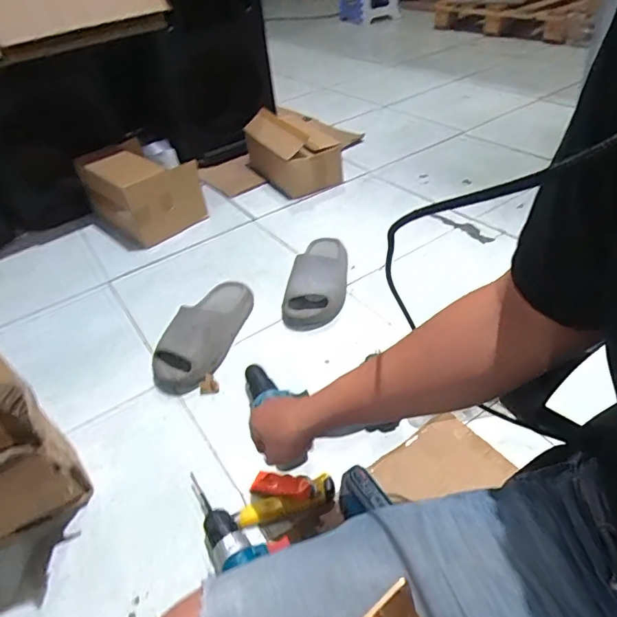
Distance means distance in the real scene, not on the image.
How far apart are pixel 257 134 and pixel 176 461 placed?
109.8cm

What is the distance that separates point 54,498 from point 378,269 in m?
0.748

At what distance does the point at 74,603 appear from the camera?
0.592 meters

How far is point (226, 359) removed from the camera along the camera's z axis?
0.893m

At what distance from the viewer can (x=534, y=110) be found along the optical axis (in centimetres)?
177.0

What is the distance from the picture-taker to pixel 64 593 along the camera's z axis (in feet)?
1.982

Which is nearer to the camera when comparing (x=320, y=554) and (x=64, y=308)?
(x=320, y=554)

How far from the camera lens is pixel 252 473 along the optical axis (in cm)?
71.4

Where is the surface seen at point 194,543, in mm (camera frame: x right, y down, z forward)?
(-157, 322, 654)

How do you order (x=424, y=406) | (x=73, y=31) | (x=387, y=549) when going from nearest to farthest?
(x=387, y=549) < (x=424, y=406) < (x=73, y=31)

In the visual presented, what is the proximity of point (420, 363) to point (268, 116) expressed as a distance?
1282 millimetres

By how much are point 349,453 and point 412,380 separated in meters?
0.285

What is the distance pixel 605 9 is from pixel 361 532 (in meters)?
1.246

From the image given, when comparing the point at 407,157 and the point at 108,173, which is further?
the point at 407,157

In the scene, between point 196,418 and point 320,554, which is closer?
point 320,554

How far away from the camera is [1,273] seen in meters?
1.300

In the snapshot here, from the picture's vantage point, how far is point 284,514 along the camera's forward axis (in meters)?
0.646

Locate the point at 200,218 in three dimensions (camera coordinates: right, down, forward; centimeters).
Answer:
(-30.6, -25.7, 135.6)

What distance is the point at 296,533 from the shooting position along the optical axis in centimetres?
63.2

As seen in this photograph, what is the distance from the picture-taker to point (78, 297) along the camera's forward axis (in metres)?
1.131

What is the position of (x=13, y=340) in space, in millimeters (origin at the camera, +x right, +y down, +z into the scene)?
(-638, 69, 1031)

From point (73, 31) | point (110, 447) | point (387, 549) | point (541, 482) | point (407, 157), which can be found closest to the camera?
point (387, 549)

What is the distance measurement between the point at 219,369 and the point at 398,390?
47.7 centimetres
